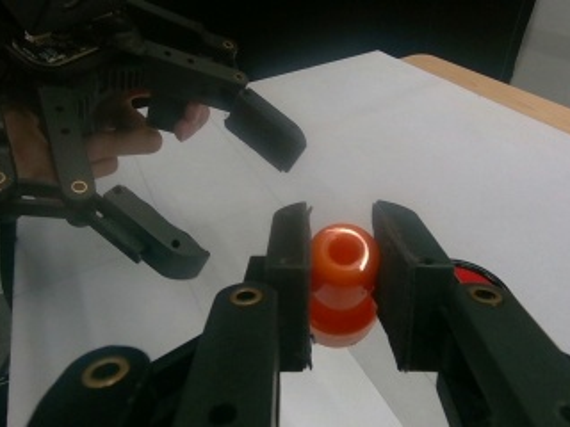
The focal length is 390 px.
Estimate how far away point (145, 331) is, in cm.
23.5
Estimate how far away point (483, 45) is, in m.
1.26
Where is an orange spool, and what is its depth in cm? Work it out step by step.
Location: (342, 246)
Endpoints: (342, 346), (346, 225)
Size in pixels = √((346 - 342)² + (346 - 225)²) = 121 px
Physical size ≈ 3.1 cm
Distance = focal length · physical size / size in pixels = 390 · 3.1 / 121 = 10.0 cm
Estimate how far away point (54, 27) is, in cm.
13.3
